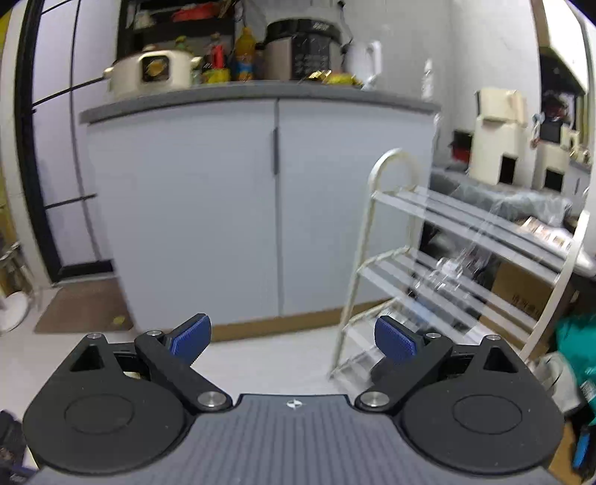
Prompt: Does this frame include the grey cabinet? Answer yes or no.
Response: Yes.

